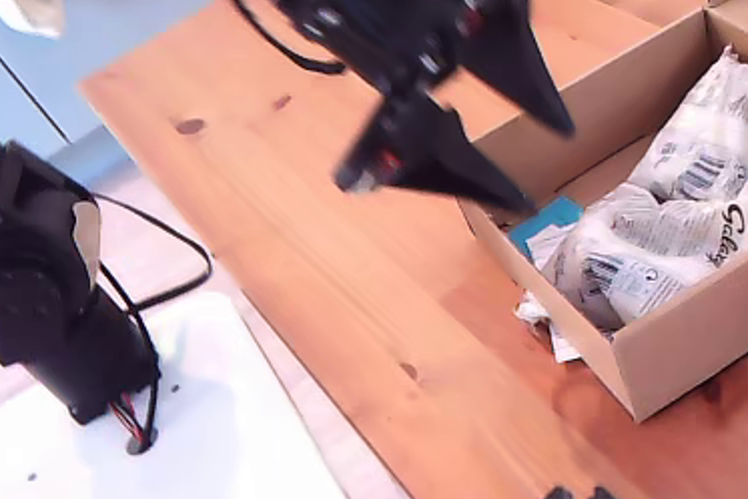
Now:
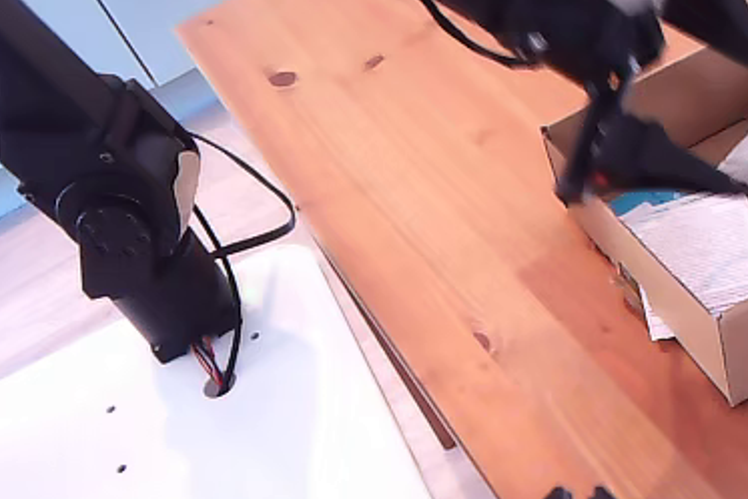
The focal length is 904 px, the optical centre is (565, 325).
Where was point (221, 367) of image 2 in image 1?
[141, 423]
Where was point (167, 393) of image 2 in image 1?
[89, 455]
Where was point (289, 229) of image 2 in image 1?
[207, 277]
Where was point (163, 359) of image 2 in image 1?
[82, 421]
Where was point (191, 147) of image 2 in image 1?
[87, 199]
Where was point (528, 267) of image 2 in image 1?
[450, 293]
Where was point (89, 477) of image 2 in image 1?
out of view
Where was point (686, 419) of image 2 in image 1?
[613, 428]
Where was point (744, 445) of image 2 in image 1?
[671, 448]
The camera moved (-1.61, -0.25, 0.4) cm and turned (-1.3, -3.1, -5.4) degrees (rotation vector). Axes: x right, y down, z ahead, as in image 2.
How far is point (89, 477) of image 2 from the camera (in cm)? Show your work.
Match in image 1: out of view, so can't triangulate
Depth by eye ≈ 53.2 cm
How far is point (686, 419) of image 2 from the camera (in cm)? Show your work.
Match in image 1: (613, 428)
Lens distortion: small
With the camera's turn undone = (613, 428) rotated by (1.3, 3.1, 5.4) degrees = (653, 414)
Shift in x = 653 - 686 = -33 px
Pixels from centre = 653 - 565 = 88 px
Depth = (focal length · move right - pixels from centre · move ahead) / shift = (904 · (-1.61) - 88 · 0.4) / (-33) = (-1455.44 - 35.2) / (-33) = -1490.64 / (-33) = 45.2 cm
